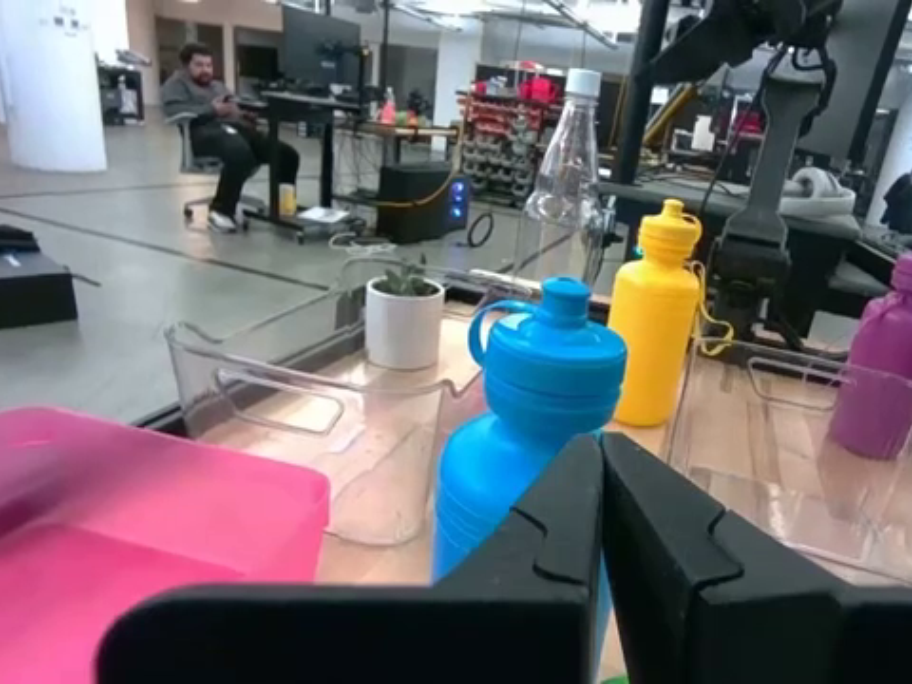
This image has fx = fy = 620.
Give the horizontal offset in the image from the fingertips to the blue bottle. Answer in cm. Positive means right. -0.9
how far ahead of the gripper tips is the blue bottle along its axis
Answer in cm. 7.6
